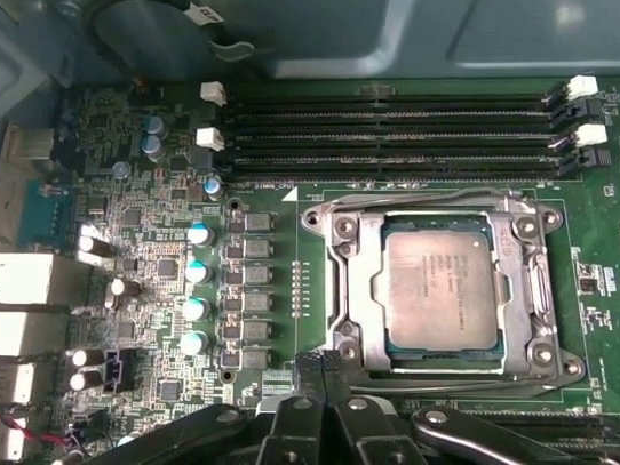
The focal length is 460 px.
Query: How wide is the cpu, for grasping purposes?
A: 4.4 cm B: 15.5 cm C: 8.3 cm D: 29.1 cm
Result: A
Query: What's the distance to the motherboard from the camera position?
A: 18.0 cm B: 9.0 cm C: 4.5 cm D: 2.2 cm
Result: A
